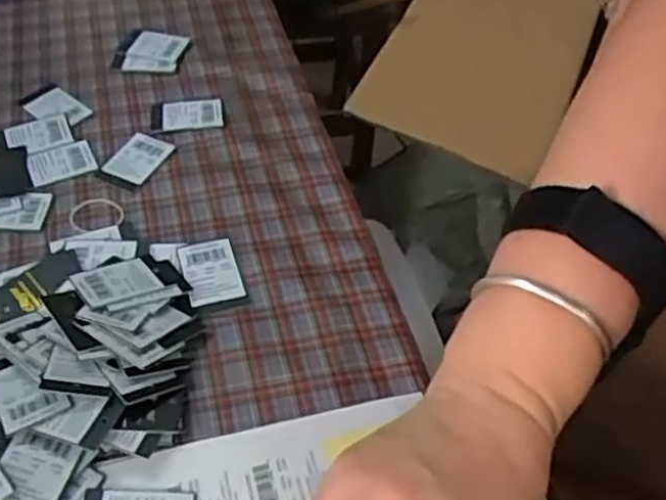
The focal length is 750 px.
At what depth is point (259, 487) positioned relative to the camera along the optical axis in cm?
33.2

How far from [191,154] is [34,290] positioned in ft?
0.450

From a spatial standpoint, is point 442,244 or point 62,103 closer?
point 62,103

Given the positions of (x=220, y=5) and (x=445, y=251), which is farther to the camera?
(x=445, y=251)

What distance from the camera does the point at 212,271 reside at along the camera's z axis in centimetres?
41.2

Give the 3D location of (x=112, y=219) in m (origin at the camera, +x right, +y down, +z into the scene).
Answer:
(-0.131, -0.018, 0.440)

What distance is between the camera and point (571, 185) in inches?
12.10

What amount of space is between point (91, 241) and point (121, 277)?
43 millimetres

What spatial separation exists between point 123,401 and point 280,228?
145 millimetres

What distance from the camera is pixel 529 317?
0.295m

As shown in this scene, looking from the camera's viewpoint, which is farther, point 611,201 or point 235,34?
point 235,34

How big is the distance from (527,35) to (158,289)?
47.4cm

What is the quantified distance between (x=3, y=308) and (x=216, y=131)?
0.588 feet

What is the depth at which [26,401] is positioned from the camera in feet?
1.114

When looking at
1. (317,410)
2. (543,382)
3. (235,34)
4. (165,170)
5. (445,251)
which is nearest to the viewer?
(543,382)

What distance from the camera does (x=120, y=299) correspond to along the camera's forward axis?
1.240 feet

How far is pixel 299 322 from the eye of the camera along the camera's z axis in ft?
1.299

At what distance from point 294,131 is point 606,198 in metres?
0.252

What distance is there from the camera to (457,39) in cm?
66.5

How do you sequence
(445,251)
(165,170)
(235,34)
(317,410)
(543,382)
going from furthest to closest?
(445,251)
(235,34)
(165,170)
(317,410)
(543,382)

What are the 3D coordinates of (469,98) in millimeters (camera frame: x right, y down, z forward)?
(125, -139, 698)

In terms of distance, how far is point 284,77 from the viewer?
537 mm

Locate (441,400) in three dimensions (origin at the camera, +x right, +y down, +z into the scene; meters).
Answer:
(0.042, 0.059, 0.295)
